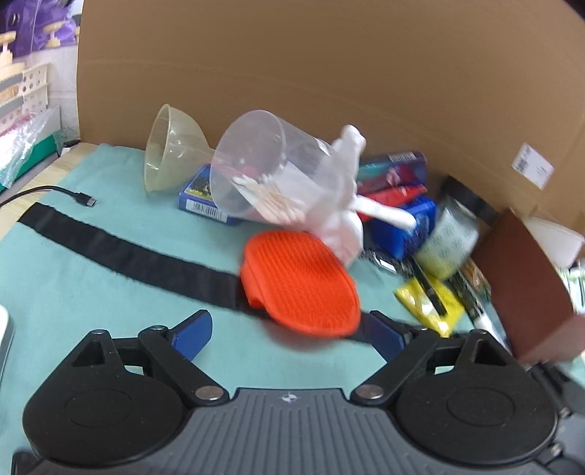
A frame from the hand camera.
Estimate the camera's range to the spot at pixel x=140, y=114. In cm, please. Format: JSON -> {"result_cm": 25.1}
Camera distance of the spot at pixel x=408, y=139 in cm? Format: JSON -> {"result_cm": 25.0}
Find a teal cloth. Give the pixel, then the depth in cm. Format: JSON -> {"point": [109, 292], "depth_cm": 15.6}
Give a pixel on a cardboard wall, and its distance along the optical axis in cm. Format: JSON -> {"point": [329, 73], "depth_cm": 21.7}
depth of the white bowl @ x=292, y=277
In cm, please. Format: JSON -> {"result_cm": null}
